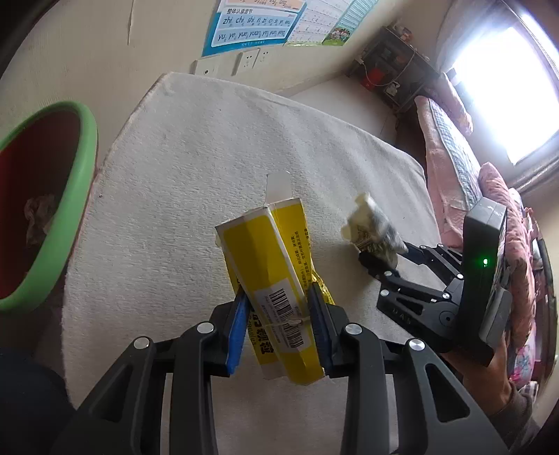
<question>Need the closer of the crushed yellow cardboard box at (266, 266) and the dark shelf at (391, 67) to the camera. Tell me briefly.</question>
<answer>The crushed yellow cardboard box, I think.</answer>
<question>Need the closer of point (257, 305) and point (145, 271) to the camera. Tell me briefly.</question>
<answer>Point (257, 305), I think.</answer>
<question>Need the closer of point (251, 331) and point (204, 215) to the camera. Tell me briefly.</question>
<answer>Point (251, 331), I think.</answer>
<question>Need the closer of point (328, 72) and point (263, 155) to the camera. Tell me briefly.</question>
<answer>Point (263, 155), I think.</answer>
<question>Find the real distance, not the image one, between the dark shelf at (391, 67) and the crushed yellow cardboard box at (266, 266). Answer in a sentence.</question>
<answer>I'd say 242.9 cm.</answer>
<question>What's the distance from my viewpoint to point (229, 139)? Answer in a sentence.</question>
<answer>It's about 21.5 cm away.</answer>
